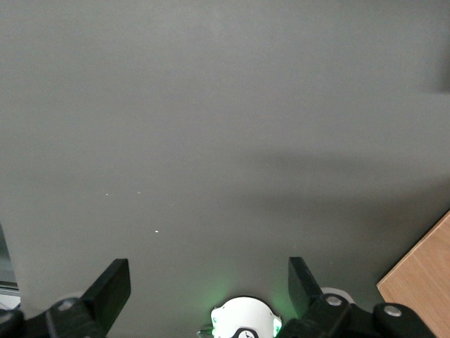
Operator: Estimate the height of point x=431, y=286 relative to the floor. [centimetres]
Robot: 9.7
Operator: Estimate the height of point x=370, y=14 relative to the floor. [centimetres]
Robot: 0.0
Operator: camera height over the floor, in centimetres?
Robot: 56.0
